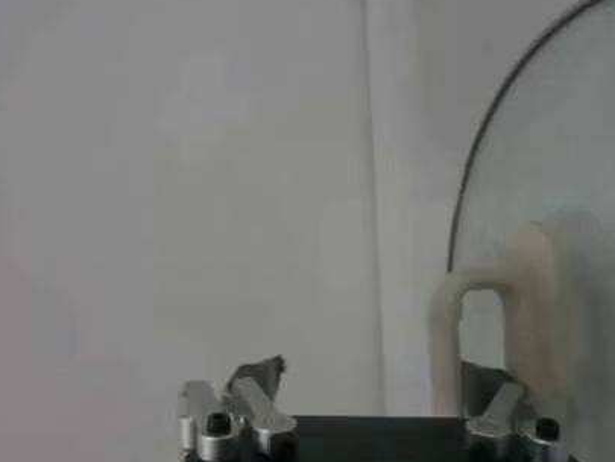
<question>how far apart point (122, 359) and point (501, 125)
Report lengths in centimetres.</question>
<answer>Looks like 39.5 centimetres.</answer>
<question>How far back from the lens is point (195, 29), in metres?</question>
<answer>0.504 metres.</answer>
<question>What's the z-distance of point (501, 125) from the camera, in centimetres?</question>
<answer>It's roughly 26.0 centimetres from the lens.</answer>
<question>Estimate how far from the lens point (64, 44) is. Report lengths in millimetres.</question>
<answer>Maybe 492 millimetres.</answer>
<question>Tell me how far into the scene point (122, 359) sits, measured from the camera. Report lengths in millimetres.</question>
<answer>Maybe 480 millimetres.</answer>
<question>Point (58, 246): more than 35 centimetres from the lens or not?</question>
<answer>yes</answer>
